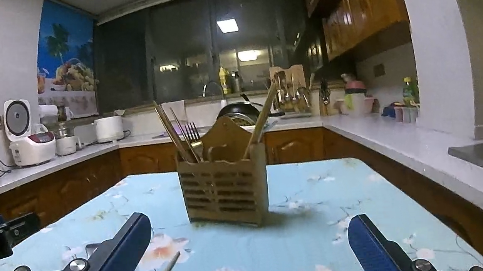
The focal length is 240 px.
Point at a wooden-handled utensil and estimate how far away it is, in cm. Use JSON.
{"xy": [265, 110], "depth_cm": 36.6}
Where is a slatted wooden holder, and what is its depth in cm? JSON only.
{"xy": [231, 192], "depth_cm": 37.5}
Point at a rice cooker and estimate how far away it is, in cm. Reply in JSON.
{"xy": [109, 129], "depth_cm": 168.1}
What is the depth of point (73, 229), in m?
0.373
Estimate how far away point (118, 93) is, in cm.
210.4
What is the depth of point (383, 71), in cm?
141.6
